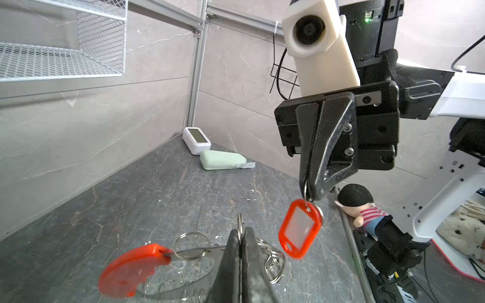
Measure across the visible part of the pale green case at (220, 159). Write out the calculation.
Real size: about 17.6 cm
Opposite edges: (200, 159), (246, 159)
Size in pixels = 246 - 200 = 46 px
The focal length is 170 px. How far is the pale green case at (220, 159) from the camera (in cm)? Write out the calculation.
Distance from the camera = focal length * real size / size in pixels = 170 * 17.6 / 46 = 65.0 cm
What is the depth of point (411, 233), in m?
0.37
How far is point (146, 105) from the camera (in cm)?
54.7
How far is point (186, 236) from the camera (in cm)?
39.2
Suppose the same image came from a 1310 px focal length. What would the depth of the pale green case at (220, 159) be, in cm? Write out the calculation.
Distance from the camera = focal length * real size / size in pixels = 1310 * 17.6 / 46 = 501.2 cm
